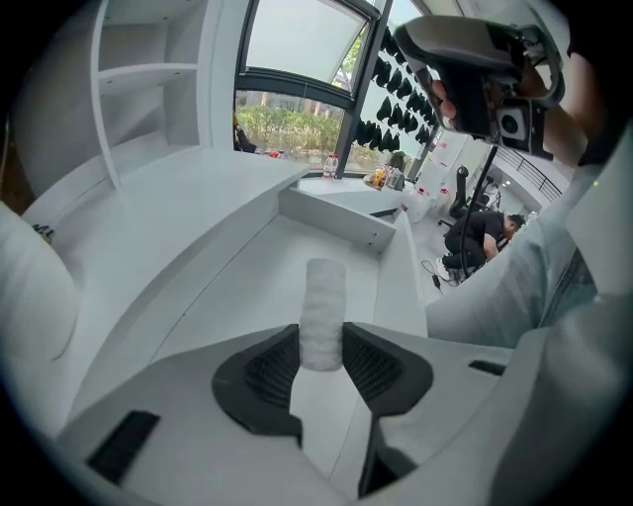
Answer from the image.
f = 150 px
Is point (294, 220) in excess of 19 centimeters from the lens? yes
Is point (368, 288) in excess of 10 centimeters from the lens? yes
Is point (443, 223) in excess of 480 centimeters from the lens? no
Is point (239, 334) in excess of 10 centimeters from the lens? yes
